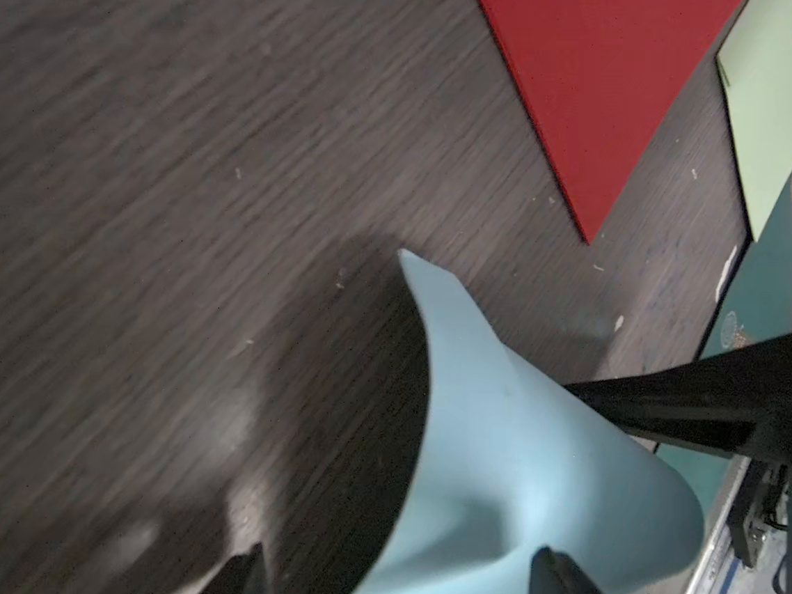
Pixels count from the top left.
To avoid crossing, the arm entering from the image's left edge should take which object, the light blue envelope at [533, 475] or the dark green paper envelope at [756, 315]?
the light blue envelope

If the lens is focused on the dark green paper envelope at [756, 315], should I tell the photographer to turn the focus farther or nearer to sharpen the light blue envelope at [533, 475]?
nearer

If this photo were mirrored horizontally, which would appear on the left, the light blue envelope at [533, 475] or the dark green paper envelope at [756, 315]?
the dark green paper envelope

Suppose scene points in front of the lens get negative z values. Which object's z is the minimum of the two, the dark green paper envelope at [756, 315] or the light blue envelope at [533, 475]?
the dark green paper envelope

